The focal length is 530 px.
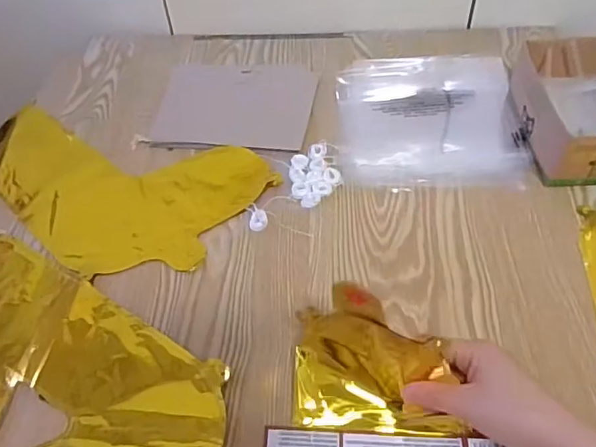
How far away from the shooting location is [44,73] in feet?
3.657

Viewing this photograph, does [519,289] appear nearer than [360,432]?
No

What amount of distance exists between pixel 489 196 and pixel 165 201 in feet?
1.183

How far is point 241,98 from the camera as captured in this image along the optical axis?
2.363 ft

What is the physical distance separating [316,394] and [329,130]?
0.348m

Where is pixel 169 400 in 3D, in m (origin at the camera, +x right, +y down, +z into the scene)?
(-0.111, 0.153, 0.449)

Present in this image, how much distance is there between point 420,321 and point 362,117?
0.299m

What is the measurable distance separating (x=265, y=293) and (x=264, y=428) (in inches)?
5.19

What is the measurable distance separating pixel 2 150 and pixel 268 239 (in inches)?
15.36

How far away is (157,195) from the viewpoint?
1.985 feet

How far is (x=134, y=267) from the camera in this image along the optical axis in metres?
0.541

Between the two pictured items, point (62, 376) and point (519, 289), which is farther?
point (519, 289)

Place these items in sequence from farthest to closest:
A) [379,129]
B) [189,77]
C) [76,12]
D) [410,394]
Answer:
[76,12] > [189,77] > [379,129] > [410,394]

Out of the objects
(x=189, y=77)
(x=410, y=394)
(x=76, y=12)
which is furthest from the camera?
(x=76, y=12)

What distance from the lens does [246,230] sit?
56.6 centimetres

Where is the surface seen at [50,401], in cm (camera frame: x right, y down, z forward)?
(-21.6, 15.6, 45.0)

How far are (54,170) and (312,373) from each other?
415mm

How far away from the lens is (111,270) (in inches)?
21.14

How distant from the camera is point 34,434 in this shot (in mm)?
434

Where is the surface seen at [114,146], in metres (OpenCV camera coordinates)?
(-0.236, -0.100, 0.665)

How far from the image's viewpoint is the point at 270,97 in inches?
28.25

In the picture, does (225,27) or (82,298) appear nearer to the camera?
(82,298)

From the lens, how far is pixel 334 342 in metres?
0.447
